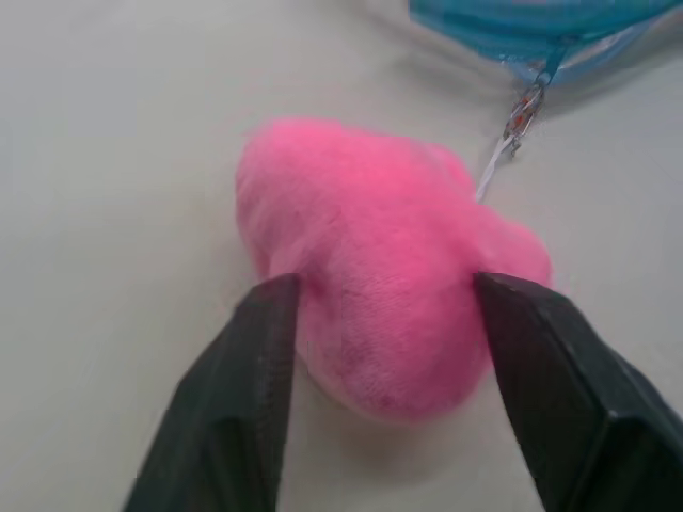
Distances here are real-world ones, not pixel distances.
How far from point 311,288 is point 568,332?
0.06m

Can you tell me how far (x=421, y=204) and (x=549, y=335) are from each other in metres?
0.04

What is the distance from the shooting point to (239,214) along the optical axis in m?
0.12

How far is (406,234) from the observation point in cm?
9.4

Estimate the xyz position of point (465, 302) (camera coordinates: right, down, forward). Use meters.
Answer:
(0.028, 0.010, 0.094)

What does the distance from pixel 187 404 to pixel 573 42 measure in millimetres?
193

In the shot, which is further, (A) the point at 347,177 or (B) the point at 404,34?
(B) the point at 404,34

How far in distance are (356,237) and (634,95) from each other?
0.17 m

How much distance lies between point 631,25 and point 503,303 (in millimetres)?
161

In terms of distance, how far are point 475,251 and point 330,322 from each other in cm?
3.8

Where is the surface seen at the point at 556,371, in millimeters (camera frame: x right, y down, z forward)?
(34, 18, 65)

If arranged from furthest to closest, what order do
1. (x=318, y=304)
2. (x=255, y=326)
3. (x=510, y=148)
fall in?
(x=510, y=148), (x=318, y=304), (x=255, y=326)

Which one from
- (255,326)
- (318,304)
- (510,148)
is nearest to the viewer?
(255,326)

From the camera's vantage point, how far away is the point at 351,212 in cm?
9.5

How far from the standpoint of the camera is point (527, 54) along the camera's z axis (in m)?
0.18

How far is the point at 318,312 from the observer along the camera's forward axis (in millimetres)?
99

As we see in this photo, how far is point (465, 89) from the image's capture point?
19.3cm

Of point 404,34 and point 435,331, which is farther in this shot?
point 404,34

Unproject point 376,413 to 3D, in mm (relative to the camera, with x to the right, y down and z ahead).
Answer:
(8, 34, 91)

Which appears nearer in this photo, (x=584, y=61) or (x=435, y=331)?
(x=435, y=331)

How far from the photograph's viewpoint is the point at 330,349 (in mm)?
95

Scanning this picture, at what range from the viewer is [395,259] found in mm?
91

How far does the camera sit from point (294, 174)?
10.7 cm
